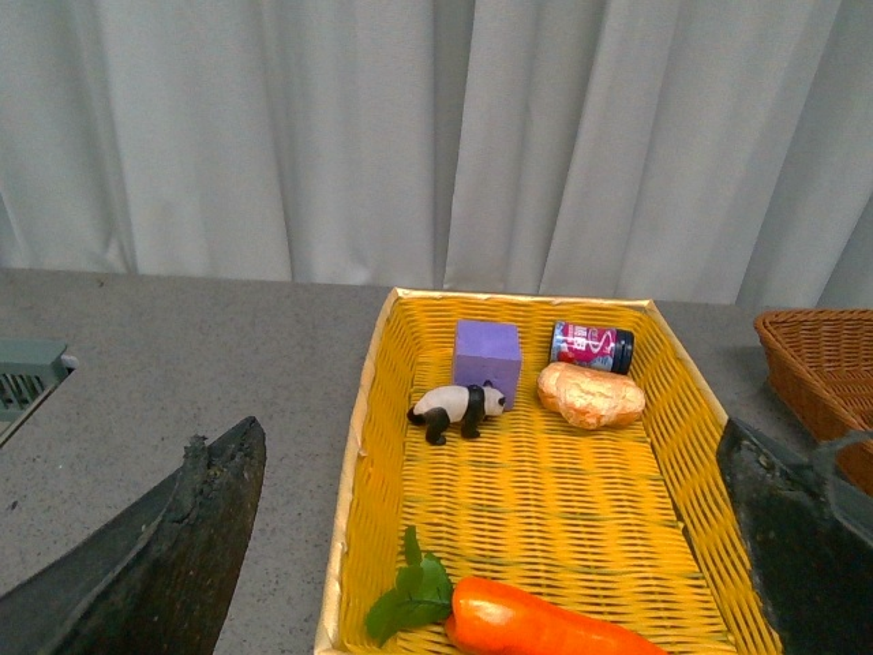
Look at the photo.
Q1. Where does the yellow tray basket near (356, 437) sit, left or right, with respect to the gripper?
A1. Easy: left.

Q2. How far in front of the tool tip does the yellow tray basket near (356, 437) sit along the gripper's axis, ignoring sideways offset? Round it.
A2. 9 inches more.

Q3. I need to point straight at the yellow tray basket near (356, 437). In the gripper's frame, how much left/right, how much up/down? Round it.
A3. You'd move 3 inches left and 8 inches down.

